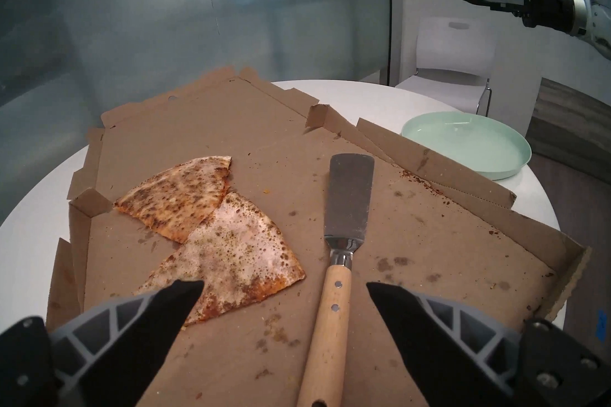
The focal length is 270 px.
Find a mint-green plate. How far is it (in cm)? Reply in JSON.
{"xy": [509, 167], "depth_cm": 32.8}
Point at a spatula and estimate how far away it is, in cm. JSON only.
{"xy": [350, 195], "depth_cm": 31.2}
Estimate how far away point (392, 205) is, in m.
0.306
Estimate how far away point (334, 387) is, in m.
0.161
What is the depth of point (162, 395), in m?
0.186
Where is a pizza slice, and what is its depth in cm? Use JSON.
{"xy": [239, 258], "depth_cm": 25.7}
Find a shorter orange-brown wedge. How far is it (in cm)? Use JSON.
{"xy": [179, 203], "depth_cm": 34.9}
